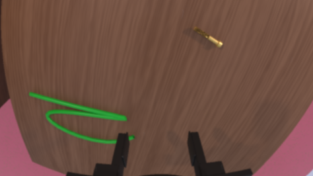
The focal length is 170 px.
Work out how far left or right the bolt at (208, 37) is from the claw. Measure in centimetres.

Best guess: 5.6 centimetres right.

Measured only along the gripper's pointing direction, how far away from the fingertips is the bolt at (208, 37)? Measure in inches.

Roughly 2.7 inches.

